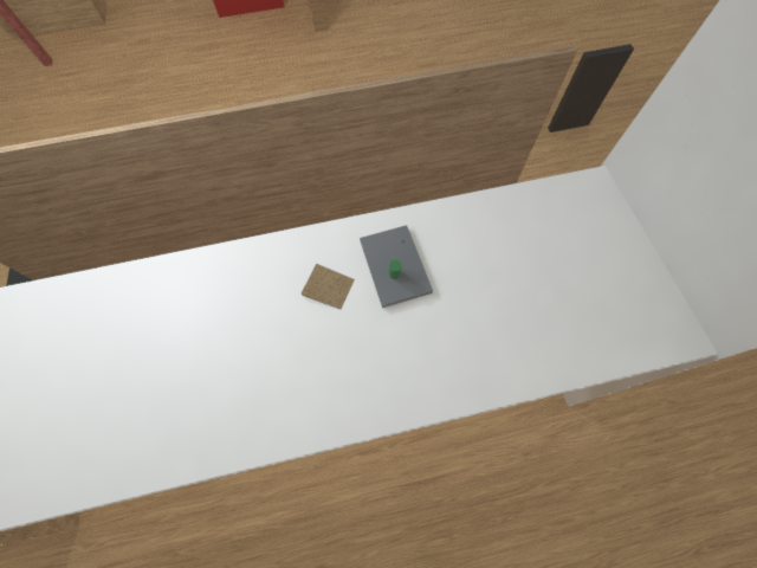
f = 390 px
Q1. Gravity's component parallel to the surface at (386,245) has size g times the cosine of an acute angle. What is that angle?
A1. ~90 degrees

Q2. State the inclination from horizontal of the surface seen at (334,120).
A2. ~90 degrees

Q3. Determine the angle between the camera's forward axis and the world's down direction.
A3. ~24 degrees

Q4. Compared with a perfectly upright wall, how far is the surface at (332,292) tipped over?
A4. ~81 degrees

